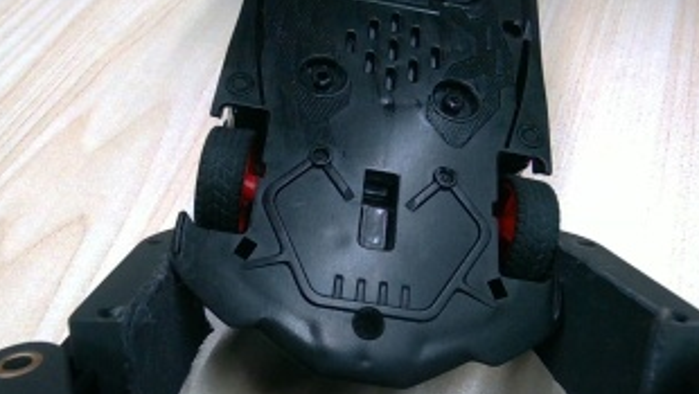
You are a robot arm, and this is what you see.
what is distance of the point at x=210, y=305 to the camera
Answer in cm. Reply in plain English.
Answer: 7 cm from the camera.
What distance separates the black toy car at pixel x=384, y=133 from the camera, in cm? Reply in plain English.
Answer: Estimated at 8 cm.
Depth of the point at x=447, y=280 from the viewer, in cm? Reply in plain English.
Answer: The camera is 8 cm from the point at x=447, y=280.
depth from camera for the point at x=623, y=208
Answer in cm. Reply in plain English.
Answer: The depth is 12 cm.
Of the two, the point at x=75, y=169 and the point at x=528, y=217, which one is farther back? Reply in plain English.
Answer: The point at x=75, y=169 is further away.
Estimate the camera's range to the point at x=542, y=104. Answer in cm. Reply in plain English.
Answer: About 9 cm from the camera.
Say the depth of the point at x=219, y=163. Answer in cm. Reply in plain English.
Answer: Roughly 8 cm.
